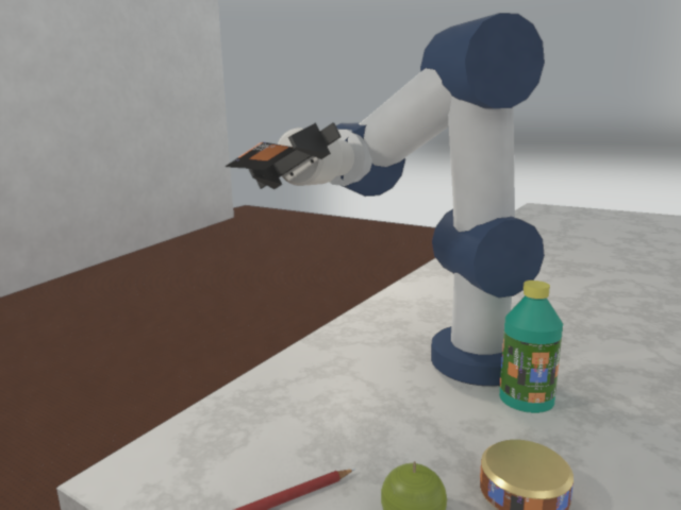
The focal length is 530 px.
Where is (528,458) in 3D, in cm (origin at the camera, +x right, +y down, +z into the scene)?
(18.5, 20.0, 52.1)

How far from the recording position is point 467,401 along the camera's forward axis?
27.04 inches

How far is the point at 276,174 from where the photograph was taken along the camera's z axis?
2.203 ft

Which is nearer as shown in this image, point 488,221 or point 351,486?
point 351,486

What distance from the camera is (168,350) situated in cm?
279.1

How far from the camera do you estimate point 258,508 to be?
49.9cm

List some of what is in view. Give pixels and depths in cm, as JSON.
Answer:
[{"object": "bottle", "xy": [531, 352], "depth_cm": 63.7}, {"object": "card", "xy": [261, 156], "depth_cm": 59.6}, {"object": "can", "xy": [525, 477], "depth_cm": 49.5}]

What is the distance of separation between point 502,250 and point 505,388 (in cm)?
17.6

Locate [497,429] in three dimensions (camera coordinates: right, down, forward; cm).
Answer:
(18.5, 20.7, 62.6)

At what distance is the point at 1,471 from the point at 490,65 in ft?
6.940

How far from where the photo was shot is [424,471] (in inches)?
18.77

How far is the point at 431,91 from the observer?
0.671 m

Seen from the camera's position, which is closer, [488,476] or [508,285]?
[488,476]

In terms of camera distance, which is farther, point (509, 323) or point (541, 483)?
point (509, 323)

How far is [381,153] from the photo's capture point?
759mm

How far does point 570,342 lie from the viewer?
0.847 metres

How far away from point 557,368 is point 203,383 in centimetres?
206.4

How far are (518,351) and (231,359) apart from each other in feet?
7.246
